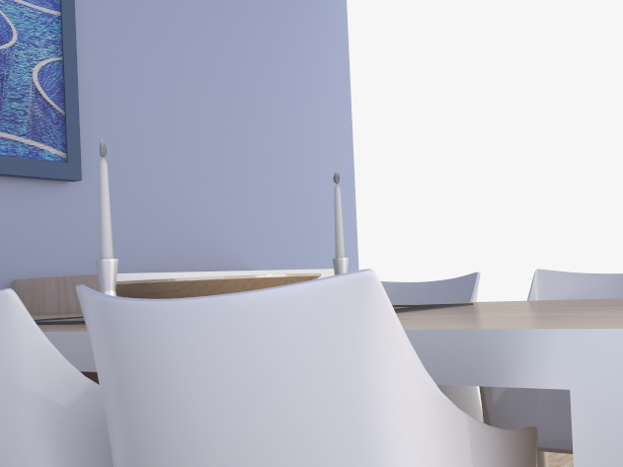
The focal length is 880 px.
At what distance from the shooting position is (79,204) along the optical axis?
3272 mm

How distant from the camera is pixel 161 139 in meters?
3.64

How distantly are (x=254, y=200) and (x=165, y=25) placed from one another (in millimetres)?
889

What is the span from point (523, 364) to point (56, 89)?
2.53 metres

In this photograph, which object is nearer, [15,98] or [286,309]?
[286,309]

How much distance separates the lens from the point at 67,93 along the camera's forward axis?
3180mm

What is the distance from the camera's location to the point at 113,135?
3.43 metres

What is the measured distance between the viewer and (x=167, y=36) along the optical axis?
3.71 meters

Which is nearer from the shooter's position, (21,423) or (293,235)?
(21,423)

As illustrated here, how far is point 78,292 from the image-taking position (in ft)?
3.51

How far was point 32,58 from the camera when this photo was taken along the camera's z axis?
3070 mm

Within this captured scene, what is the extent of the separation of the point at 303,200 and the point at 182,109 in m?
0.91

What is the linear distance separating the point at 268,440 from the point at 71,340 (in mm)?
690

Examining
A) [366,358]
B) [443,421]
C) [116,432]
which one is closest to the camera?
[366,358]

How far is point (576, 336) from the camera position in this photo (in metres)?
0.96

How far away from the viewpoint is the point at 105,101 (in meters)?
3.41

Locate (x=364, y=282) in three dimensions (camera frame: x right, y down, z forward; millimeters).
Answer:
(51, 47, 830)

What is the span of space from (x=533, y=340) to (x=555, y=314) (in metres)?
0.34

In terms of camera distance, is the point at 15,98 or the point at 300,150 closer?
the point at 15,98

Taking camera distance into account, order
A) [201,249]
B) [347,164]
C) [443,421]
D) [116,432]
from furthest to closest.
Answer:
[347,164] > [201,249] > [116,432] > [443,421]

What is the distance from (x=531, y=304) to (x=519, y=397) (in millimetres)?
453

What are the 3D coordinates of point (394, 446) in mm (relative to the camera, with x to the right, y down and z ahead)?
(81, 209, 853)

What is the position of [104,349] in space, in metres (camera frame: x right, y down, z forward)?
(-0.24, 0.13, 1.02)
